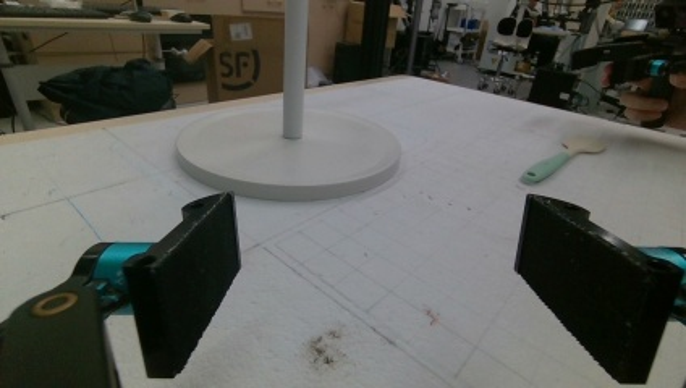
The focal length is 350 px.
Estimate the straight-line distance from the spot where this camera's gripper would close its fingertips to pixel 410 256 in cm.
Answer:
10.5

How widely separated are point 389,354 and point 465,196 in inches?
7.05

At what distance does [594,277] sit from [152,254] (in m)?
0.09

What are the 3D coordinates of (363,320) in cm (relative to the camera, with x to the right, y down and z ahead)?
(1.0, 5.9, 16.0)

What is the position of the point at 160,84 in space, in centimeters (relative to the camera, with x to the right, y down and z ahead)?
(-54.8, -33.0, 105.9)

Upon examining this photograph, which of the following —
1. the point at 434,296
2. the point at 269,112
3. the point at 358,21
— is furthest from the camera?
the point at 358,21

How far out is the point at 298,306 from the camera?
0.17 meters

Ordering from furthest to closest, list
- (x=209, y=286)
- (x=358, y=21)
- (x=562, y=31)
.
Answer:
1. (x=562, y=31)
2. (x=358, y=21)
3. (x=209, y=286)

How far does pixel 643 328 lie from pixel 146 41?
208.3 centimetres

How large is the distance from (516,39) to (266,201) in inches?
154.75

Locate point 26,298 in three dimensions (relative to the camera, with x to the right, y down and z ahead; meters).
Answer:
(-0.138, 0.046, 0.153)

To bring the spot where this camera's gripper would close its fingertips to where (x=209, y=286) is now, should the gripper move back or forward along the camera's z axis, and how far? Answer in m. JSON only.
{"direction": "back", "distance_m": 0.028}

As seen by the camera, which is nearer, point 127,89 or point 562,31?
point 127,89

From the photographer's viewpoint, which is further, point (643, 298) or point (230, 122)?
point (230, 122)

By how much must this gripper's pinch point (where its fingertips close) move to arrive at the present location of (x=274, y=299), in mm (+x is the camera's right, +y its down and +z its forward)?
(-43, 44, 55)

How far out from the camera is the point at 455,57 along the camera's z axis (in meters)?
3.74

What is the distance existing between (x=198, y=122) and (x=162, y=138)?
38mm

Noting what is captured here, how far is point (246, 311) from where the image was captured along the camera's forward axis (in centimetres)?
16.0

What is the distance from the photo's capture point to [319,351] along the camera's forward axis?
143 mm

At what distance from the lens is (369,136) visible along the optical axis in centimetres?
37.0

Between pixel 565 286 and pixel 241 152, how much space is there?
0.27 meters

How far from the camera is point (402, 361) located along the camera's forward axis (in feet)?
0.47

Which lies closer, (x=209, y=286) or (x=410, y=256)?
(x=209, y=286)

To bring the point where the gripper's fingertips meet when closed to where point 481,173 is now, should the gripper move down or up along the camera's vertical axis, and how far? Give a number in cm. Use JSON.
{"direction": "up", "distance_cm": 2.5}

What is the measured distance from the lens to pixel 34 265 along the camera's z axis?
17.3 centimetres

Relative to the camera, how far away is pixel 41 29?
3.847 feet

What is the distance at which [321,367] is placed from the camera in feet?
0.45
